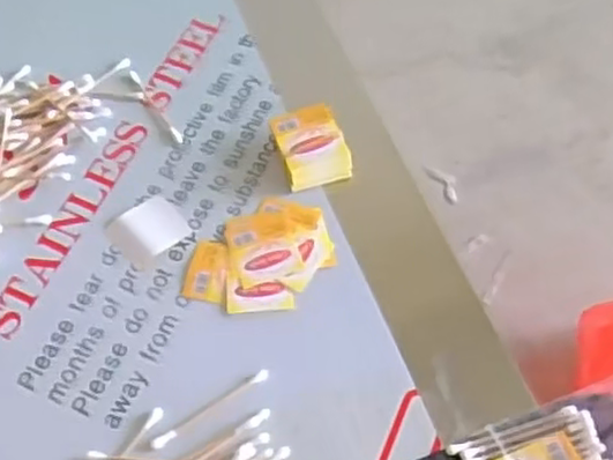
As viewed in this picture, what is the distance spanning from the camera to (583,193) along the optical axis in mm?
1019

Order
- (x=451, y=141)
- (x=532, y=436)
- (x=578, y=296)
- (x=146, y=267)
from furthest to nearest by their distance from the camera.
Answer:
1. (x=451, y=141)
2. (x=578, y=296)
3. (x=146, y=267)
4. (x=532, y=436)

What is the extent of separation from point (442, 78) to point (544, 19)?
219 mm

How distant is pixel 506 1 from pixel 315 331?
3.195 feet

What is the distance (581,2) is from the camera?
126.3 cm

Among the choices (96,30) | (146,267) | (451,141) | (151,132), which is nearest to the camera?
(146,267)

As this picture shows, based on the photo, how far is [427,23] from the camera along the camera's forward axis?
1219 millimetres

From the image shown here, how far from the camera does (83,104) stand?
0.544m

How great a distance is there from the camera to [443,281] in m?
0.467

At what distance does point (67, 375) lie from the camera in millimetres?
451

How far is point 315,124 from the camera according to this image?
0.508 m

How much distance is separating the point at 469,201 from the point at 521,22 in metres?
0.376

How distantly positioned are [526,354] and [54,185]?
0.646 m

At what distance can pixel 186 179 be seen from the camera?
516mm

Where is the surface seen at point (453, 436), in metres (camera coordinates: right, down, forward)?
(0.078, 0.110, 0.422)

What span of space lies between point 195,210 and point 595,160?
2.378 feet

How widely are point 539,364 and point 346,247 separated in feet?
1.838

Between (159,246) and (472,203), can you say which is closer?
(159,246)

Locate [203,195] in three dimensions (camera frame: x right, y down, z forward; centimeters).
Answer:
(-6.6, -2.2, 50.8)

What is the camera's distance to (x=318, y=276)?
1.556 feet

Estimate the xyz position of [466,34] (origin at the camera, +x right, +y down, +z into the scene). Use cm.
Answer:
(24.7, -30.1, 121.5)
